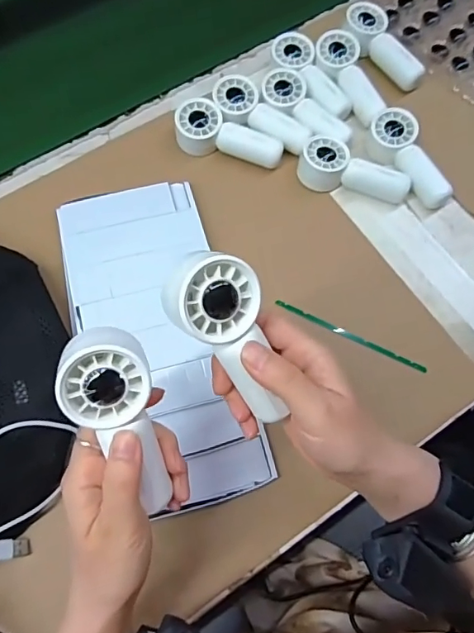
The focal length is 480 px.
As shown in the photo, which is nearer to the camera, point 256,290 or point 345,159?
point 256,290

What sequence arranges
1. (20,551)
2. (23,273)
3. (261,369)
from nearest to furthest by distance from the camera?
1. (261,369)
2. (20,551)
3. (23,273)

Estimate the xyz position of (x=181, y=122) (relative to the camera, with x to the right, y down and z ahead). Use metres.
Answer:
(-0.055, -0.192, 0.475)

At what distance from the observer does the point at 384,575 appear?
26.8 cm

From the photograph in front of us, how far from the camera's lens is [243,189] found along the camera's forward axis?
0.514 meters

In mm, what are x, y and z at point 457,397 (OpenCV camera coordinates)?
(207, 77, 452)

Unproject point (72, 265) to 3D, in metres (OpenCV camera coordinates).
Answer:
(-0.151, -0.047, 0.440)

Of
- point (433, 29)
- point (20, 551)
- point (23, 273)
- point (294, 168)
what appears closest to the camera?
point (20, 551)

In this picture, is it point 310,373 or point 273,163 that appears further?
point 273,163

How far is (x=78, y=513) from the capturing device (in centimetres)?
25.8

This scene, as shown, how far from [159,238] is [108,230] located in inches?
1.98

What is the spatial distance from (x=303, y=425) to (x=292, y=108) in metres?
0.365

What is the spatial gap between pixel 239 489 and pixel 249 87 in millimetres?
391

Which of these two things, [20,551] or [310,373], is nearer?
[310,373]

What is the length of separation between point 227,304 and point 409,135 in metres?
0.339

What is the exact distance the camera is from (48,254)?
441mm

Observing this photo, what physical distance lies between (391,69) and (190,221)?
0.946 ft

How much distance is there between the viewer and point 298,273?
537 millimetres

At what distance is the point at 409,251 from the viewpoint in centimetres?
47.5

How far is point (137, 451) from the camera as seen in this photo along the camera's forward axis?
25.4 centimetres

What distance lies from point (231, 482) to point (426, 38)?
525mm

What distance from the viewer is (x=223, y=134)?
48.0cm

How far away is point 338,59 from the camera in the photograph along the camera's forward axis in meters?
0.514
